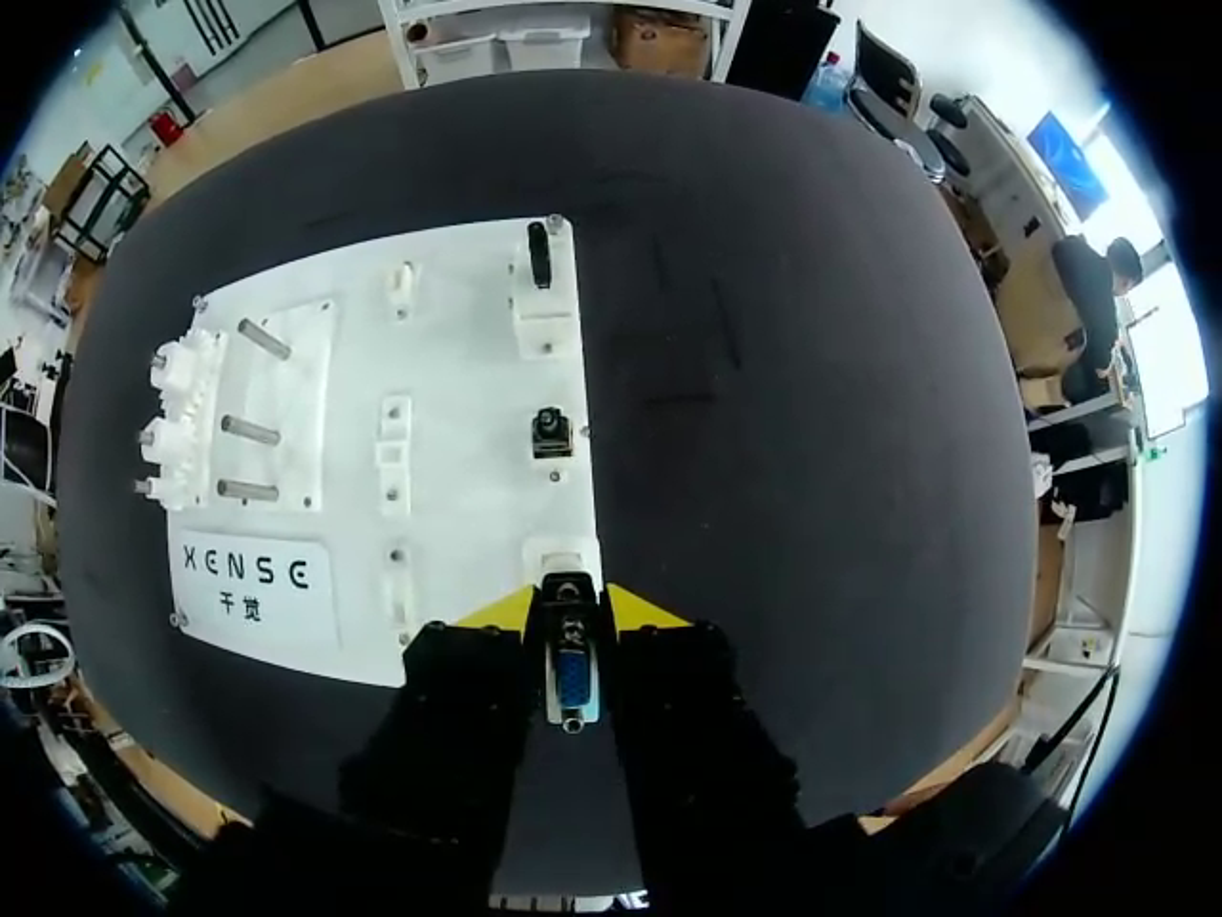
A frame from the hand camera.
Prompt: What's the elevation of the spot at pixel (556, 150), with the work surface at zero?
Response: 0.0cm

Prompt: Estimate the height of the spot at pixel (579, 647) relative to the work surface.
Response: 7.9cm

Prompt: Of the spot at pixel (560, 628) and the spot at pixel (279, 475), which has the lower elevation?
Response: the spot at pixel (279, 475)

